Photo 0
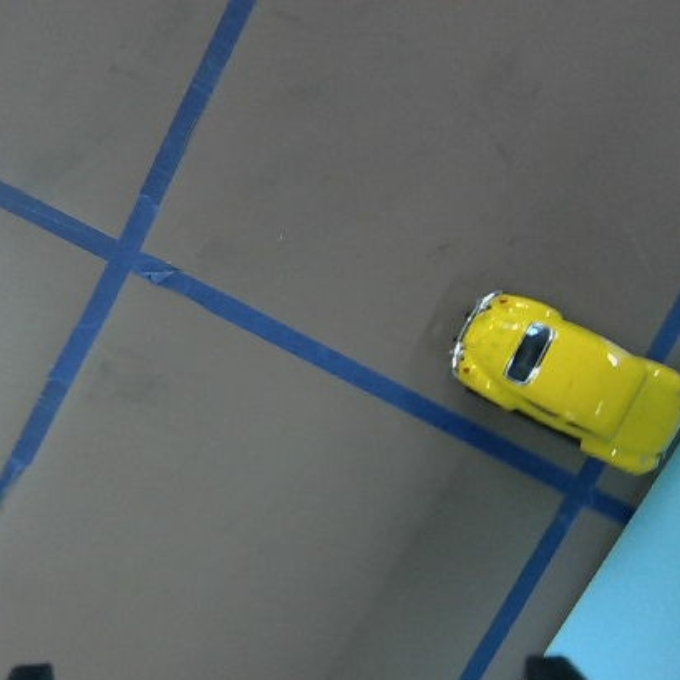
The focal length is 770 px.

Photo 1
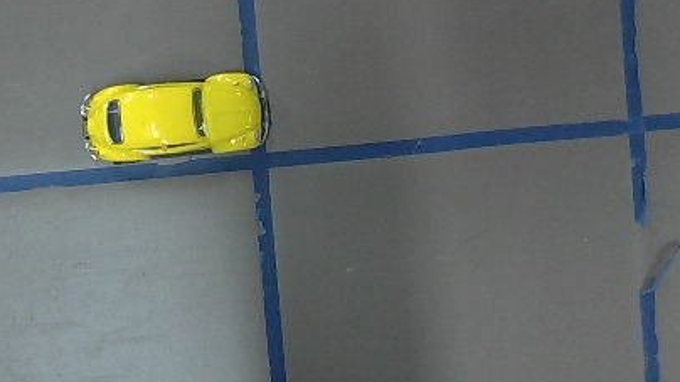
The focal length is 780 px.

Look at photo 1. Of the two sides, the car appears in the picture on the left.
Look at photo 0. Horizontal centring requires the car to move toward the left.
